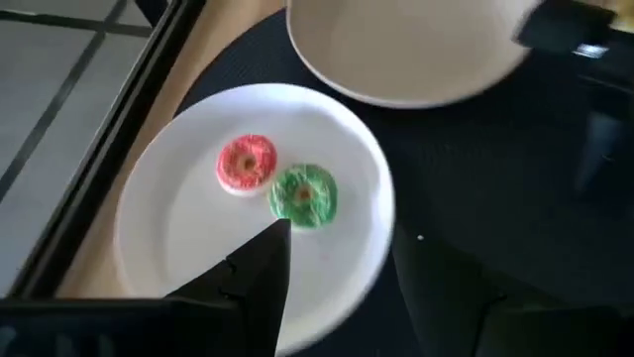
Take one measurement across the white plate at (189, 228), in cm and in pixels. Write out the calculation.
Physical size ≈ 20.1 cm
Edges: (140, 156), (384, 260)
Size in the image = √((384 − 140)² + (260 − 156)²) = 265 px
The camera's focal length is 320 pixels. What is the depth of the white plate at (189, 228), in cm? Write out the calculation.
Depth = focal length × physical size ÷ size in the image = 320 × 20.1 ÷ 265 = 24.3 cm
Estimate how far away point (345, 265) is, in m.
0.214
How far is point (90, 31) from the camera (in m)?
1.712
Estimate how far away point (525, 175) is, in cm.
22.4
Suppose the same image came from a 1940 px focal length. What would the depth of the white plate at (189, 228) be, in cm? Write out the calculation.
Depth = focal length × physical size ÷ size in the image = 1940 × 20.1 ÷ 265 = 147.1 cm
